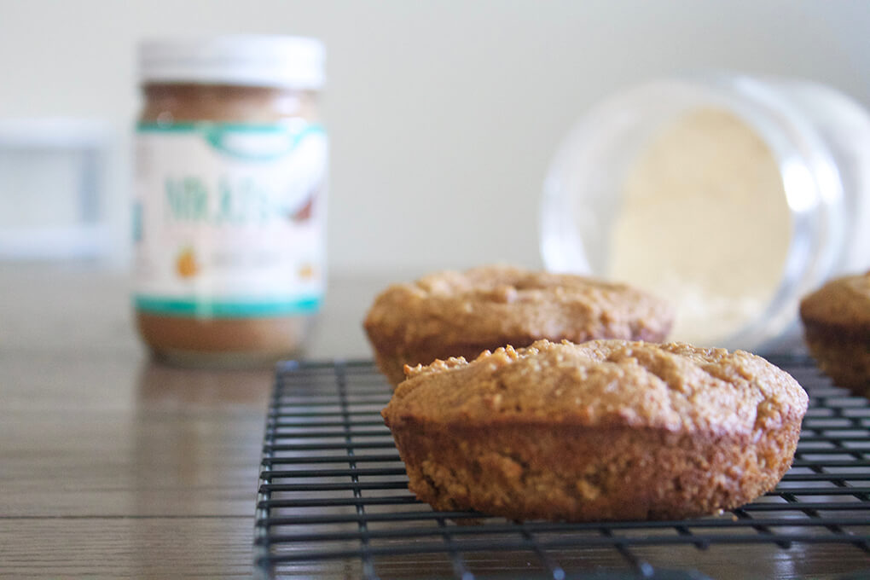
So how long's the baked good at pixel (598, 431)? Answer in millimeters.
91mm

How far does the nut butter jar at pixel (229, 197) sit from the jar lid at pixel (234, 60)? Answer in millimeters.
48mm

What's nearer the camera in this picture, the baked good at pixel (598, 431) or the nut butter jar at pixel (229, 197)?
The baked good

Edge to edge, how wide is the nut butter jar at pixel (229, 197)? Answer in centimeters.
6.8cm

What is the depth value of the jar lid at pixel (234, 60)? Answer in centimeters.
50.3cm

